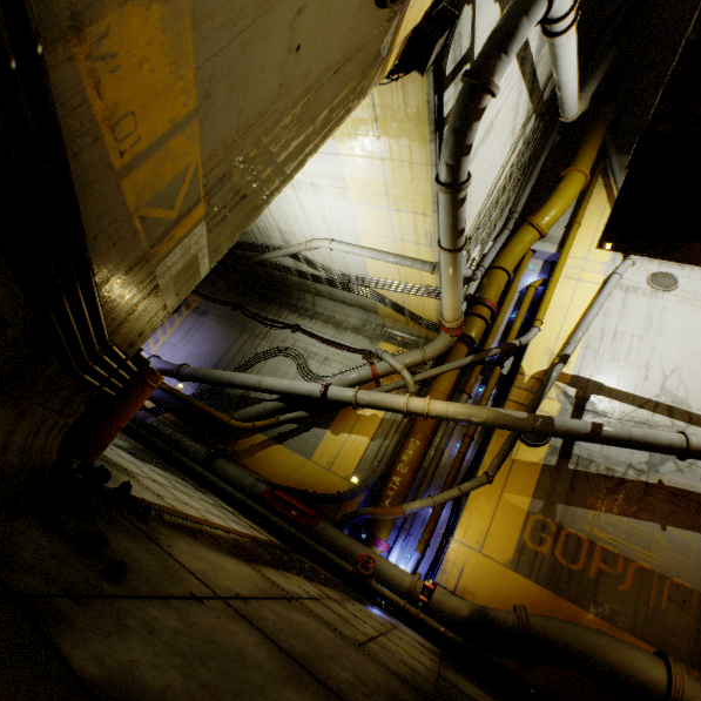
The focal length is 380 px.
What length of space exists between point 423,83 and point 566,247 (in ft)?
29.0

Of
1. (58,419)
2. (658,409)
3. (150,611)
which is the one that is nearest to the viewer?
(150,611)

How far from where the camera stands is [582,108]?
12349 millimetres

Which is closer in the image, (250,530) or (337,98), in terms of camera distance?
(337,98)

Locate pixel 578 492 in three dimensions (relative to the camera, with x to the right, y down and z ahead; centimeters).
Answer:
(547, 342, 895)

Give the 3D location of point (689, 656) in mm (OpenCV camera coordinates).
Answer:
(6472, 5850, 7054)

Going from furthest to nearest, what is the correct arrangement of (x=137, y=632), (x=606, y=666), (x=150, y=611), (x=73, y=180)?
(x=606, y=666) > (x=150, y=611) > (x=137, y=632) > (x=73, y=180)

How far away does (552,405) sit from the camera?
10.2 meters

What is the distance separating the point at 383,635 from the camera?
181 inches

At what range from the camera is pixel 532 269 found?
13.5 meters

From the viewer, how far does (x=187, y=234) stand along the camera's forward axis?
264 cm

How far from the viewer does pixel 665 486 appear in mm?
8633

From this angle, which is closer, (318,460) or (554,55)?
(554,55)

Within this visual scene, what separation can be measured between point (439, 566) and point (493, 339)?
21.9ft

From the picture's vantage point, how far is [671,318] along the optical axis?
10840 millimetres

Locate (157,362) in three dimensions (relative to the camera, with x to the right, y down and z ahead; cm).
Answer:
(-646, 40, 1263)

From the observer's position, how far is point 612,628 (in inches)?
295

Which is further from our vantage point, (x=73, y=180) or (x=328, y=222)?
(x=328, y=222)

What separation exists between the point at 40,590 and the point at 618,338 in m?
13.0

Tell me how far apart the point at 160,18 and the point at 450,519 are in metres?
10.4

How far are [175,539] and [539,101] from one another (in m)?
15.0

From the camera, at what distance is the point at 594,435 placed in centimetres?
847

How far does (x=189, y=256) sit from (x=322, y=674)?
299 cm
